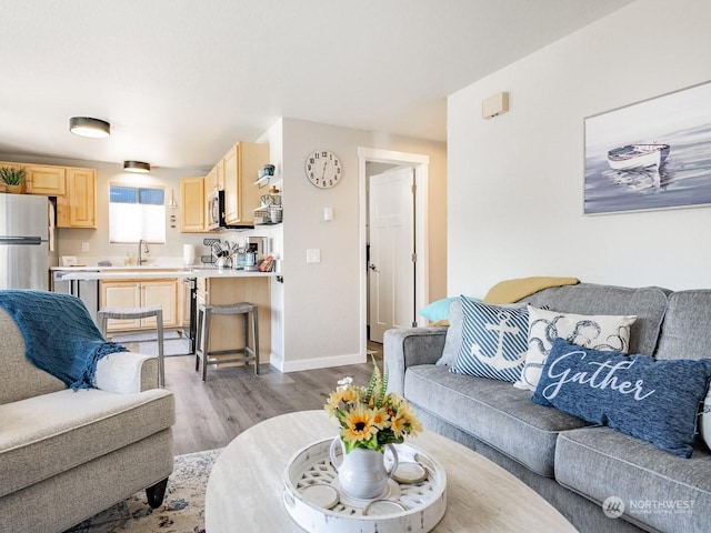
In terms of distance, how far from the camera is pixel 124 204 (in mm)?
6422

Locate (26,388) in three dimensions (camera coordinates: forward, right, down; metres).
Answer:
(1.81, -1.38, 0.51)

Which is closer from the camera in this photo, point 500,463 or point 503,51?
point 500,463

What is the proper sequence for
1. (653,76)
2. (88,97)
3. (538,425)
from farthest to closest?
1. (88,97)
2. (653,76)
3. (538,425)

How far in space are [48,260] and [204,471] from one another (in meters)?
4.46

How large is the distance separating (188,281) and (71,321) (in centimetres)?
352

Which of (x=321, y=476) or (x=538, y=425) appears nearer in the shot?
(x=321, y=476)

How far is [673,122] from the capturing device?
2.03 m

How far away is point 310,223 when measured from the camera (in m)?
4.11

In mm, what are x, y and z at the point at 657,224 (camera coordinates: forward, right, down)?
(2111, 1475, -204)

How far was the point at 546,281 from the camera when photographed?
2441 millimetres

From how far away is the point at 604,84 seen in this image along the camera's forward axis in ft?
7.68

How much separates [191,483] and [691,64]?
118 inches

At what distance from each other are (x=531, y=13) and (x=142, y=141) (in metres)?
4.27

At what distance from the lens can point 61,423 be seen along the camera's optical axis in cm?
142

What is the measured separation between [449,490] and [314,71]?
2.77 m

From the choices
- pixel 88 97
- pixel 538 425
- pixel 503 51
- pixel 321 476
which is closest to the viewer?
pixel 321 476

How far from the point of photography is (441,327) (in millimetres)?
2535

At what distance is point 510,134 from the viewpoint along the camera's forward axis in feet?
9.58

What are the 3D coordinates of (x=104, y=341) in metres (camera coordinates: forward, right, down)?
(2.13, -1.24, 0.37)

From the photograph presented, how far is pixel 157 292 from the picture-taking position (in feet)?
20.0

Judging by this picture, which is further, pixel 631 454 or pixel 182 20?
pixel 182 20

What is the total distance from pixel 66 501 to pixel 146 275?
2.23m
